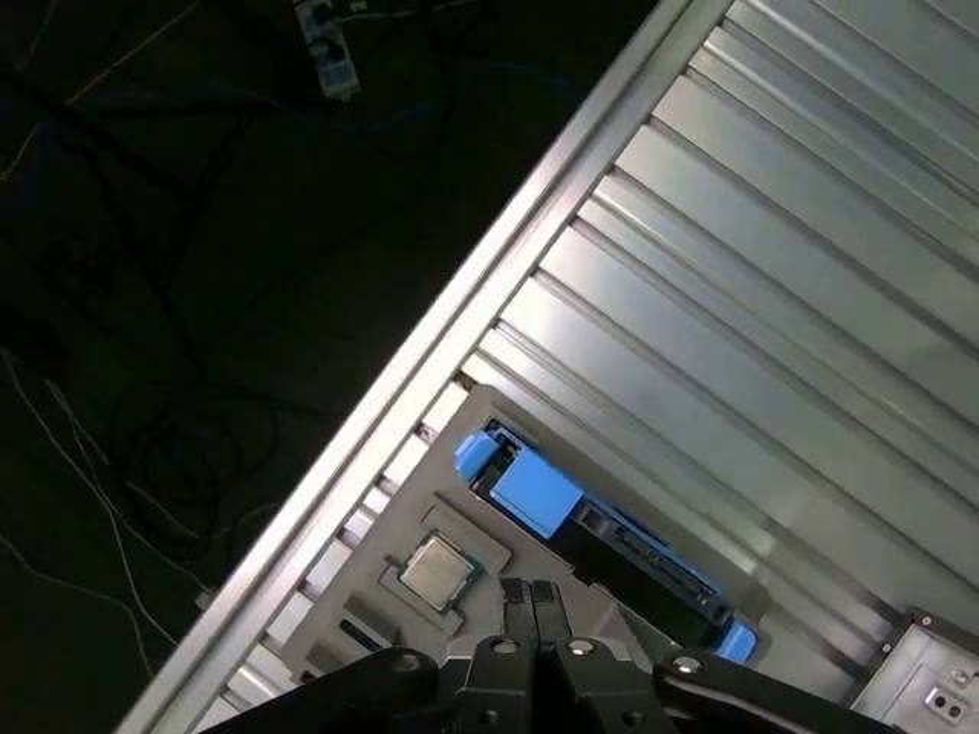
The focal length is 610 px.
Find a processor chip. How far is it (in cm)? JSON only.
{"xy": [436, 572], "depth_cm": 34.6}
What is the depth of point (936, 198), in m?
0.371
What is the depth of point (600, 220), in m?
0.373
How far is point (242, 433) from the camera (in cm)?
122.0
